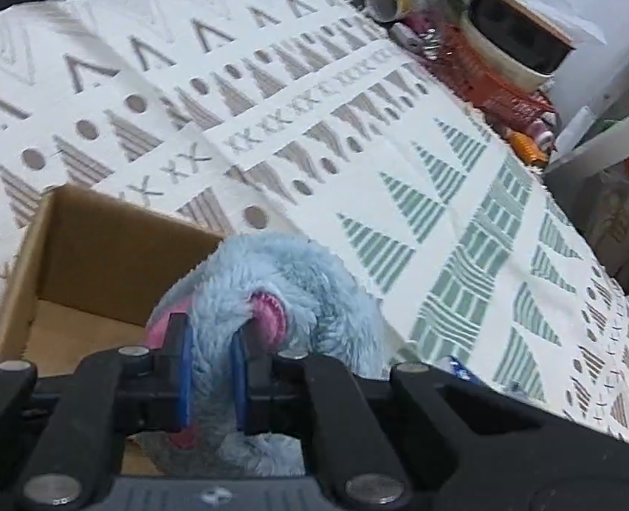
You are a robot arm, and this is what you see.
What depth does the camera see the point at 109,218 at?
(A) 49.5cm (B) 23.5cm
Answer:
B
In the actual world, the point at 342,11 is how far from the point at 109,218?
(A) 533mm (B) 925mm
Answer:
A
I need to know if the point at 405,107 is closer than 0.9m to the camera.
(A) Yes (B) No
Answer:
A
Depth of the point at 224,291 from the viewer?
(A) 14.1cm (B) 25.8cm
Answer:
A
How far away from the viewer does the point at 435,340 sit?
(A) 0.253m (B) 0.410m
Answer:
B
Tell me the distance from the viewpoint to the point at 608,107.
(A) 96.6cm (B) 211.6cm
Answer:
A
